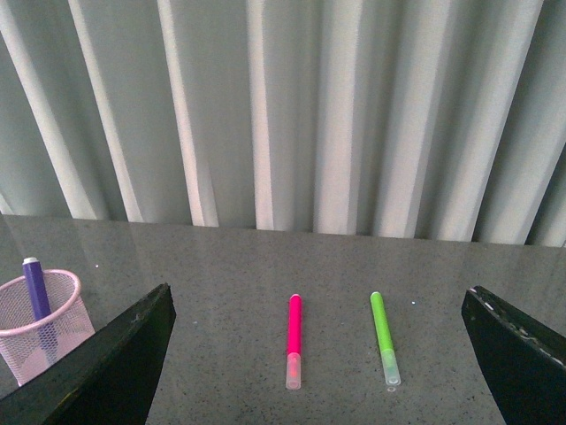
how much left or right till im lined up with the green marker 11.1 cm to the right
At what distance from the camera does the pink pen appear? 41.2 cm
If we only count the gripper's forward direction, how far is the green marker from the fingertips? 21.3 cm
